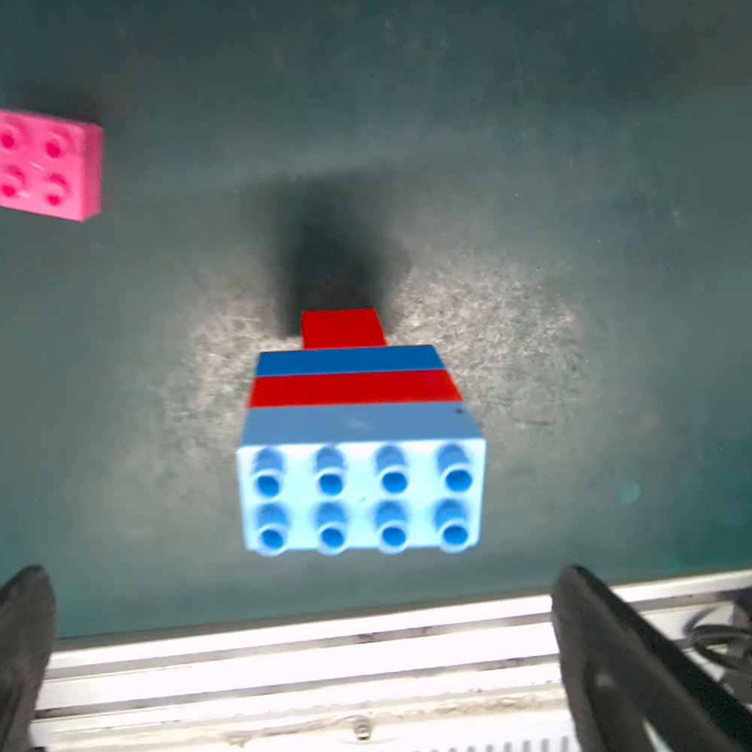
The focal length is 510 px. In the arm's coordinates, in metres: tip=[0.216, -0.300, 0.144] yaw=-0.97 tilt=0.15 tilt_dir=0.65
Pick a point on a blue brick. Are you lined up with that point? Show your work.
Blue brick: at (349, 476)
Where the gripper would land: (302, 482)
Offset right in the image ~ 0.013 m
Offset up in the image ~ 0.002 m
Image right, in the arm's axes = (cos(yaw), sin(yaw)) = (cos(-0.97), sin(-0.97)) = (0.565, -0.825)
Image up, in the arm's axes = (-sin(yaw), cos(yaw)) = (0.825, 0.565)
Move = offset right * image right + offset up * image up = 0.013 * (0.565, -0.825) + 0.002 * (0.825, 0.565) = (0.009, -0.010) m
Target = tip + move = (0.216, -0.300) + (0.009, -0.010) = (0.225, -0.310) m
Distance to move = sqrt(0.009**2 + (-0.010)**2) = 0.013 m
Lined up (within 0.02 m)? 0.013 < 0.02, so yes
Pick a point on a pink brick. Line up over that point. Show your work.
Pink brick: at (43, 149)
Where the gripper would land: (302, 482)
Offset right in the image ~ -0.093 m
Offset up in the image ~ 0.076 m
Image right, in the arm's axes = (cos(yaw), sin(yaw)) = (cos(-0.97), sin(-0.97)) = (0.565, -0.825)
Image up, in the arm's axes = (-sin(yaw), cos(yaw)) = (0.825, 0.565)
Move = offset right * image right + offset up * image up = -0.093 * (0.565, -0.825) + 0.076 * (0.825, 0.565) = (0.010, 0.120) m
Target = tip + move = (0.216, -0.300) + (0.010, 0.120) = (0.226, -0.180) m
Distance to move = sqrt(0.010**2 + 0.120**2) = 0.120 m
Lined up before the move (within 0.02 m)? 0.120 >= 0.02, so no
